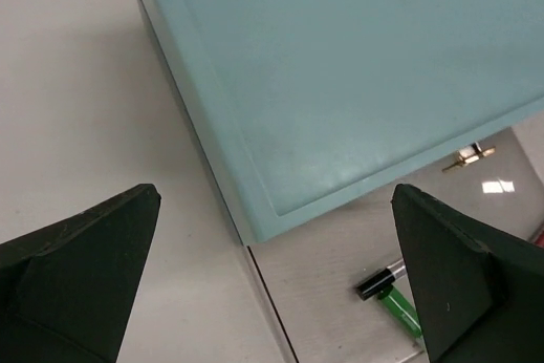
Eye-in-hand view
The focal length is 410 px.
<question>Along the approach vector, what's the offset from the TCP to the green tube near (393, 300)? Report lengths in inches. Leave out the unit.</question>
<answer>1.5</answer>
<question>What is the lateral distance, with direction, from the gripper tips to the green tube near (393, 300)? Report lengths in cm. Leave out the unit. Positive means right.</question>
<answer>9.0</answer>
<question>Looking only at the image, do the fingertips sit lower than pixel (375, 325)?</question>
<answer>no</answer>
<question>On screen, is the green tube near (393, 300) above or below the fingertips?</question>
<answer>below</answer>
